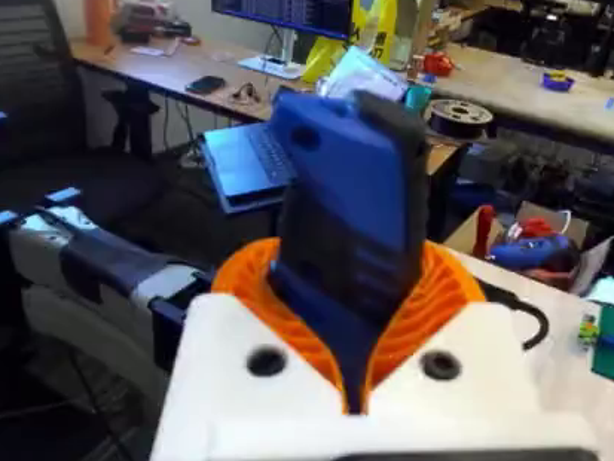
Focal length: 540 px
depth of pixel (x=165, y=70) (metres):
1.94
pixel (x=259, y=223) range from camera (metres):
2.64
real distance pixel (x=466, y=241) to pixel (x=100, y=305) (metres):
0.77
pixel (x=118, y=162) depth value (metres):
2.03
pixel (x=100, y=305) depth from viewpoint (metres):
0.47
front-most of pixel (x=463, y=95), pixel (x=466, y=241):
pixel (x=466, y=241)
